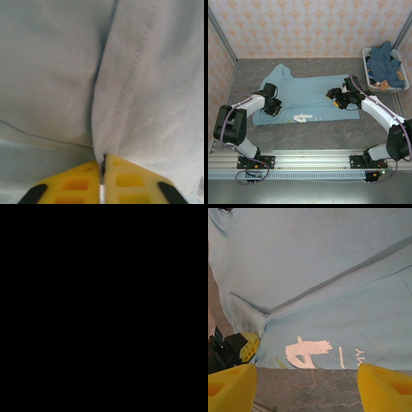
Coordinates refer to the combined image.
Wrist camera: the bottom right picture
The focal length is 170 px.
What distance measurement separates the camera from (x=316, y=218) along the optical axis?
213 mm

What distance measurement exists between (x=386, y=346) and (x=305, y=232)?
183 millimetres

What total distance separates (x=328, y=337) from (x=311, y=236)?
150mm

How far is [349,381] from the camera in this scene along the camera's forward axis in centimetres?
25.7

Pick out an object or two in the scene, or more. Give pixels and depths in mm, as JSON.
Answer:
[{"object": "shirt", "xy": [338, 271], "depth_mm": 214}]

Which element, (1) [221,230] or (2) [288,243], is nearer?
(2) [288,243]

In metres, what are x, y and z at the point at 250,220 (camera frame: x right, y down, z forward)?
(-0.113, -0.169, 0.307)

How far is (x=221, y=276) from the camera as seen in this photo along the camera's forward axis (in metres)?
0.478

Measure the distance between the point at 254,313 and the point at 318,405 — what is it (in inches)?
9.59

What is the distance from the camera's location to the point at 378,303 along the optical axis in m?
0.192

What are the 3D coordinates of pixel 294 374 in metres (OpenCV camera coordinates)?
(-0.035, 0.141, 0.362)

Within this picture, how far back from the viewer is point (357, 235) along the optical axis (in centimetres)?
18.5

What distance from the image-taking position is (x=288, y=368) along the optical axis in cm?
35.1

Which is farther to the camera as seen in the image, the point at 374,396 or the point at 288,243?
the point at 288,243

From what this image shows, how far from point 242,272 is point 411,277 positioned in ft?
1.128

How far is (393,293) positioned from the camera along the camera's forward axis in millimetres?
178

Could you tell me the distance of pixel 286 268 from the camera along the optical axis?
0.278 meters

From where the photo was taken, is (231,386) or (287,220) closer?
(231,386)
